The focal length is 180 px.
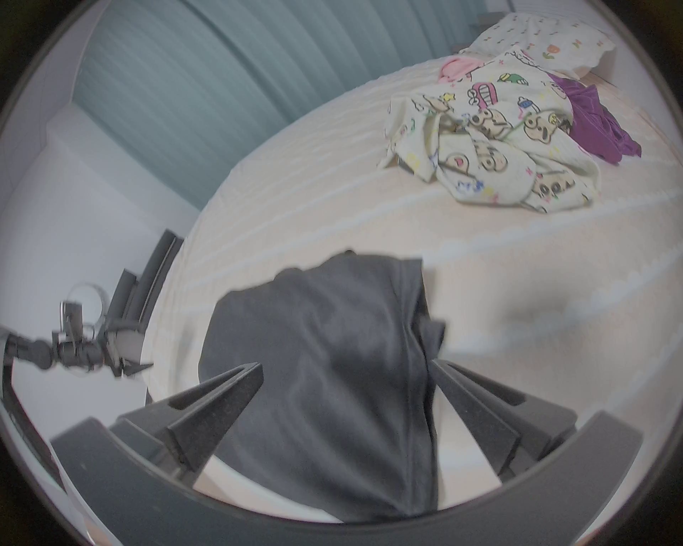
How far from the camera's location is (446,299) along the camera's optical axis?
13.2 centimetres

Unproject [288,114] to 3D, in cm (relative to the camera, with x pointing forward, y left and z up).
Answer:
(109.7, 39.8, 119.2)

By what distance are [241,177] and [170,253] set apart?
68.76 inches

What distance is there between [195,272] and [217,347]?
0.377m

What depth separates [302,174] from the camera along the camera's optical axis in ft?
1.238

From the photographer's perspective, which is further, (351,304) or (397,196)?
(397,196)

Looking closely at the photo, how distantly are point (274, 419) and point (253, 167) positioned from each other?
93.2 centimetres

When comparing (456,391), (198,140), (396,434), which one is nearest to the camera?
(456,391)

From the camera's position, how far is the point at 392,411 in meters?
0.105

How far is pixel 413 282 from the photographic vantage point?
0.134 metres

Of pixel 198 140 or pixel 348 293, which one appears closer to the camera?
pixel 348 293

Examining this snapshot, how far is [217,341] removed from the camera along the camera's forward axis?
0.766 feet

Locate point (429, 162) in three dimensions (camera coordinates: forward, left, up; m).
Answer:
(0.169, -0.095, 0.119)

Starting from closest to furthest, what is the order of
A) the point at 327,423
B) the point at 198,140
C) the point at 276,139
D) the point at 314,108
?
the point at 327,423, the point at 276,139, the point at 314,108, the point at 198,140

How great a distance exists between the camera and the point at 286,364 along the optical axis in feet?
0.524

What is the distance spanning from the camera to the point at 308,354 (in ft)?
0.497

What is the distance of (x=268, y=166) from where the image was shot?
58.2cm

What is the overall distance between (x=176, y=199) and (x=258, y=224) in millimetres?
2398

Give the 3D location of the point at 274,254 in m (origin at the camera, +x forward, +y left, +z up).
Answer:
(0.277, 0.104, 0.029)

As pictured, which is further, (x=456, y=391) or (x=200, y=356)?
(x=200, y=356)

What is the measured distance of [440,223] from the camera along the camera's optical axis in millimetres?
162

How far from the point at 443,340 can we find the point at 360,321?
64mm

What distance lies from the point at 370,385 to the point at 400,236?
5.37 inches
